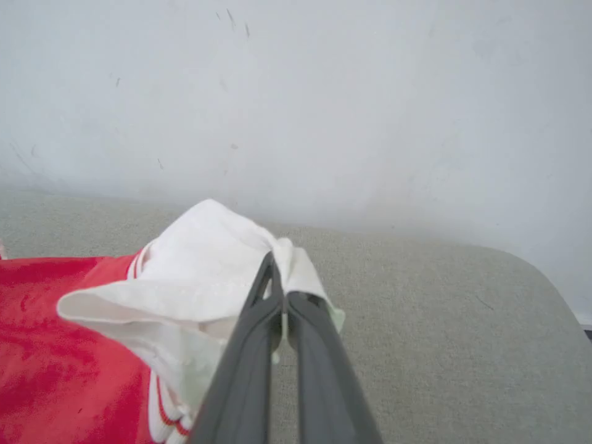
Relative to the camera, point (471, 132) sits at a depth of 39.5 cm.
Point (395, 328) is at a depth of 29.5 cm.
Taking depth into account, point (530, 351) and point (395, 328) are 13.8 cm apart.
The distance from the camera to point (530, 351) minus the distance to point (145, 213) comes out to -9.2 cm.
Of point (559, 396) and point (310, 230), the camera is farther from point (310, 230).
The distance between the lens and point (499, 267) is 38.7 cm.
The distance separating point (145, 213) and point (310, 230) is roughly 21.8 cm.
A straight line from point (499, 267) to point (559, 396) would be 15.5 cm long.
